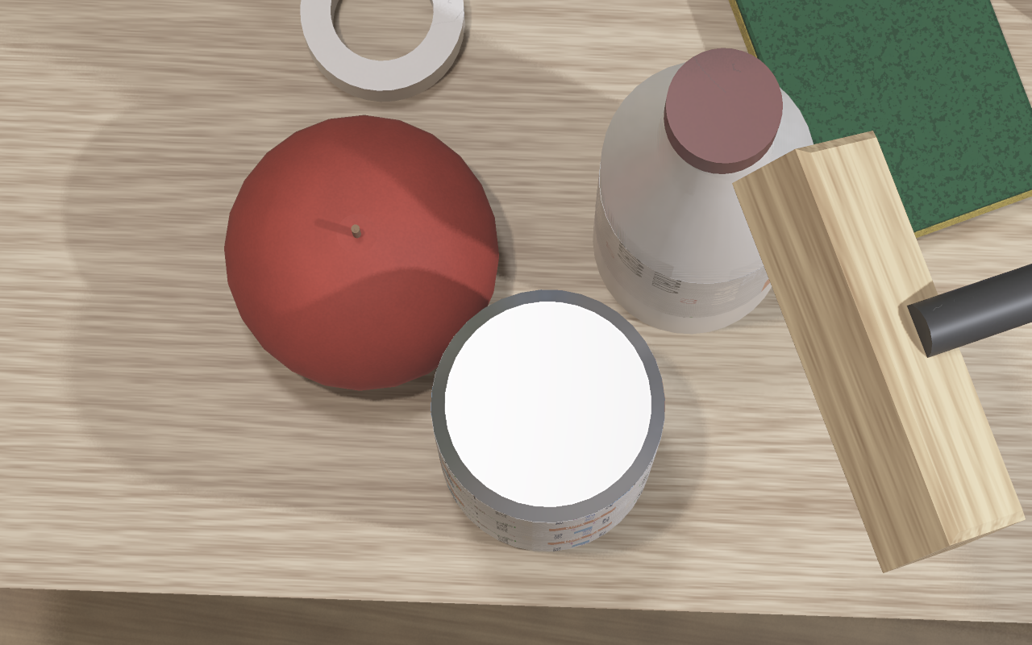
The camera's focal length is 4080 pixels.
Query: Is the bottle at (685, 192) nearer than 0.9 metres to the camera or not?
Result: No.
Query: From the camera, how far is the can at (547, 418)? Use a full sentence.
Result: The range from the camera to the can at (547, 418) is 1.14 metres.
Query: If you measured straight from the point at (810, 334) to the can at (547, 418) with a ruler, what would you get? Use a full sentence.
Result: A straight line from the point at (810, 334) to the can at (547, 418) would be 0.28 metres long.
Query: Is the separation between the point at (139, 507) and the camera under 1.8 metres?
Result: Yes.
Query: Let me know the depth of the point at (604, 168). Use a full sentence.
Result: The camera sees the point at (604, 168) at a depth of 1.13 metres.
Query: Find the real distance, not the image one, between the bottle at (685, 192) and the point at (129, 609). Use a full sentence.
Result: The bottle at (685, 192) and the point at (129, 609) are 0.96 metres apart.
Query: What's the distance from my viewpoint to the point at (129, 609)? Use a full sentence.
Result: Seen from the camera, the point at (129, 609) lies at a depth of 2.01 metres.
